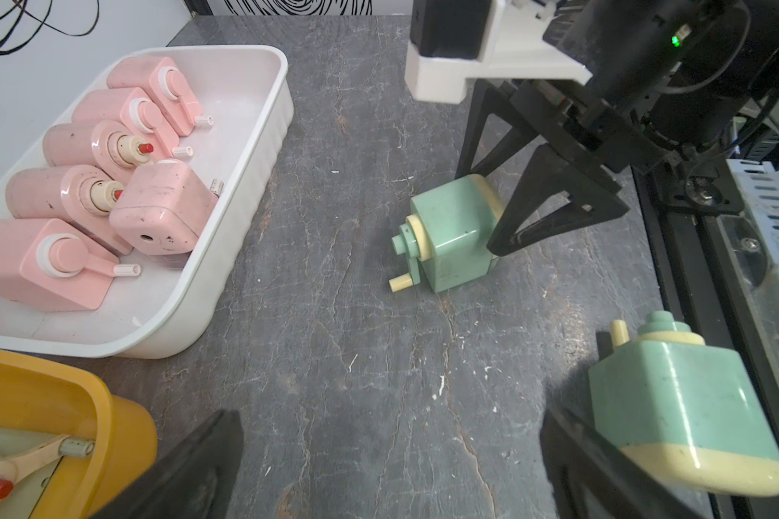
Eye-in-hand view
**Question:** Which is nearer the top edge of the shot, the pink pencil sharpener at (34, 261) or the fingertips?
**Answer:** The pink pencil sharpener at (34, 261)

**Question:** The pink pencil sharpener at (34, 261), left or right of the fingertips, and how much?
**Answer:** Left by 11.2 in

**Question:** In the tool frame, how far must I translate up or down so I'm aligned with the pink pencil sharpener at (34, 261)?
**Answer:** Down by 1.7 in

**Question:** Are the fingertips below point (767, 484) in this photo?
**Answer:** No

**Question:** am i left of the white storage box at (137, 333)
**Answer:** No

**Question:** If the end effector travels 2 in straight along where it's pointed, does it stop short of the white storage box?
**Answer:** Yes

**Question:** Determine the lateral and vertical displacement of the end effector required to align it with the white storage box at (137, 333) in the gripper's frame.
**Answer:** Left by 6.8 in, down by 2.6 in

